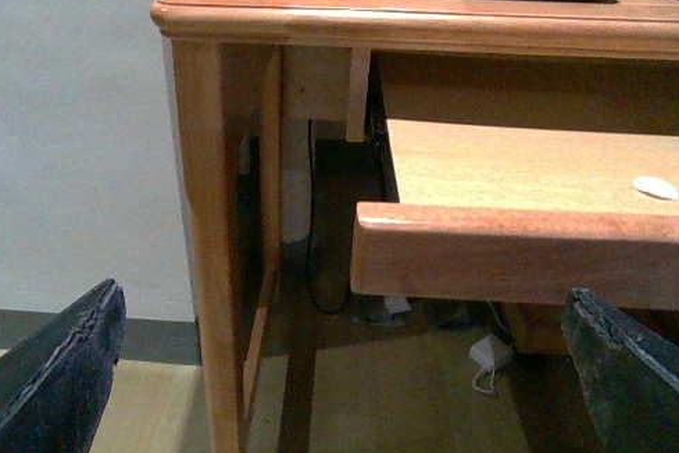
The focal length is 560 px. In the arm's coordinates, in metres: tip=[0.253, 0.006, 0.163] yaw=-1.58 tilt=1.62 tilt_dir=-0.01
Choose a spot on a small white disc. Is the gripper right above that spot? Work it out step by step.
Small white disc: at (656, 188)
Going straight down, the gripper lands: below the image
Error right in the image: about 0.213 m
Error up in the image: about 0.214 m
Image right, in the arm's axes = (cos(yaw), sin(yaw)) = (cos(-1.58), sin(-1.58)) = (-0.009, -1.000)
Image up, in the arm's axes = (-sin(yaw), cos(yaw)) = (1.000, -0.009)
Move = error right * image right + error up * image up = 0.213 * (-0.009, -1.000) + 0.214 * (1.000, -0.009) = (0.212, -0.215) m
New position = tip + move = (0.253, 0.006) + (0.212, -0.215) = (0.465, -0.209) m
Distance to move = sqrt(0.212^2 + (-0.215)^2) = 0.302 m
Lined up (within 0.02 m)? 0.302 >= 0.02, so no
